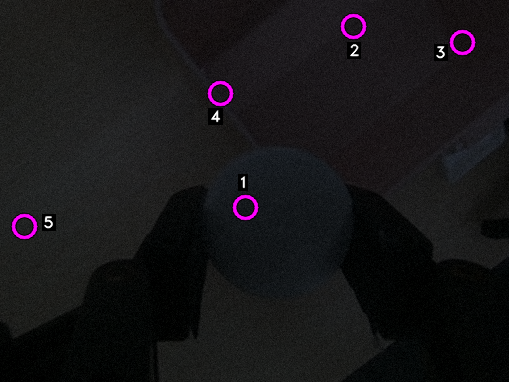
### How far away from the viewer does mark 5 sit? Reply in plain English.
From the viewpoint of this photo, mark 5 is 279 mm away.

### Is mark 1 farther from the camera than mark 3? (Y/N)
N.

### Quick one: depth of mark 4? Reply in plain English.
The estimated depth of mark 4 from the camera is 291 mm.

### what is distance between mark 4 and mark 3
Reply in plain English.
The distance separating mark 4 and mark 3 is roughly 214 mm.

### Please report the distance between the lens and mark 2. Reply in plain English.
The depth of mark 2 is 301 mm.

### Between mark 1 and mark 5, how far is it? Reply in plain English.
Going straight from mark 5 to mark 1 covers 269 mm.

